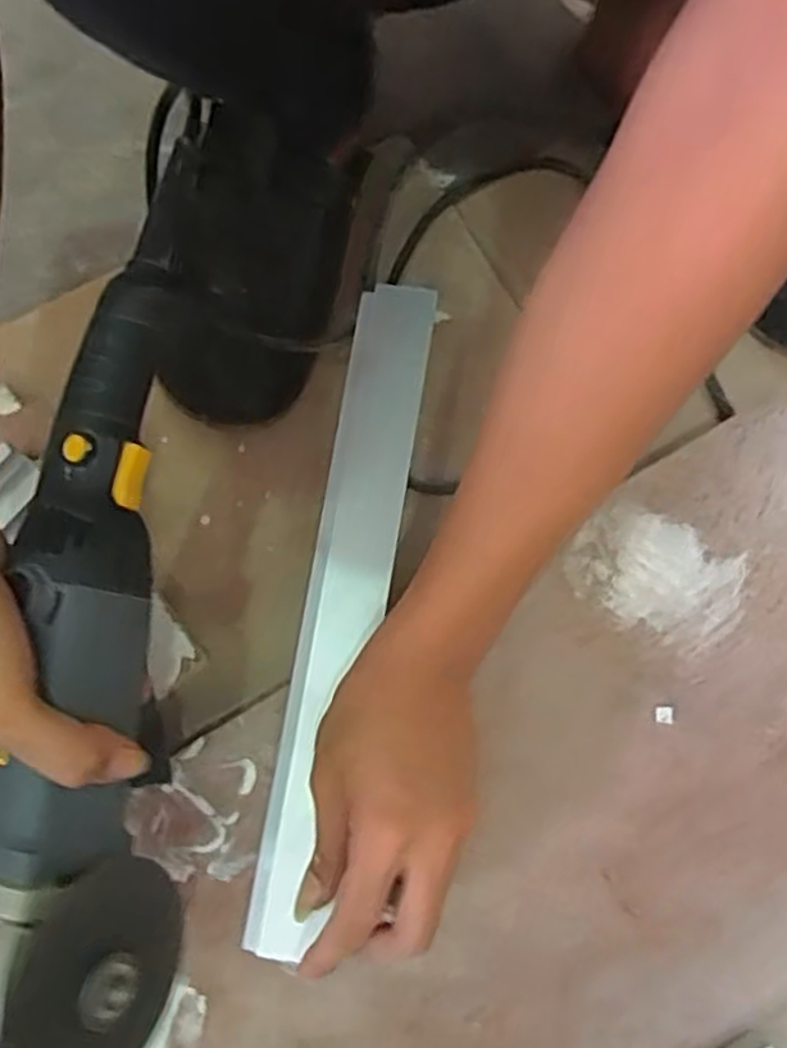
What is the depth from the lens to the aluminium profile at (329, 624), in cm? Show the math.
Edge pixels: (406, 286), (277, 962)
Physical span across the view ~ 37.6 cm
Span in the image = sqrt((406 - 277)**2 + (962 - 286)**2) = 688 px
Focal length ~ 820 px
Depth = focal length * physical span / span in the image = 820 * 37.6 / 688 = 44.8 cm
